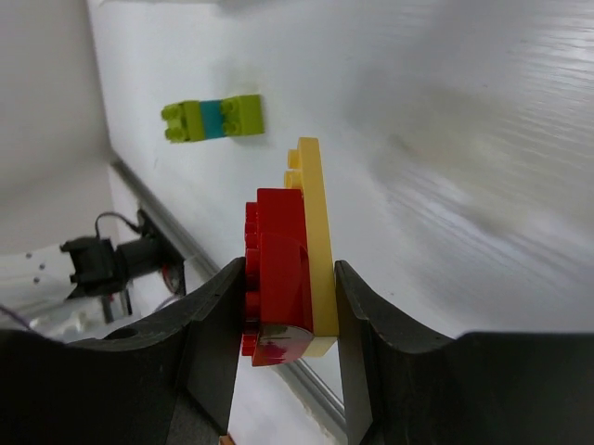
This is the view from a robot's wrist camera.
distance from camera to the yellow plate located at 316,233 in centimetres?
About 14.2 centimeters from the camera.
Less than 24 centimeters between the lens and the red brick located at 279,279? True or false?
True.
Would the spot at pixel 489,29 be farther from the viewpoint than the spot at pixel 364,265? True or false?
False.
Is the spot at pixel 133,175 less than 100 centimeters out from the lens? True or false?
True.
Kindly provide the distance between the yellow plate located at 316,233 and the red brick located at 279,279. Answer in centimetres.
approx 2.7 centimeters
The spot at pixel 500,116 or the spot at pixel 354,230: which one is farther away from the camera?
My answer is the spot at pixel 354,230.
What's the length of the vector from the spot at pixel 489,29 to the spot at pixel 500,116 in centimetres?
I'd say 3.6 centimeters.
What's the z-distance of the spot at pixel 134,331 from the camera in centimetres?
About 7.4 centimeters.
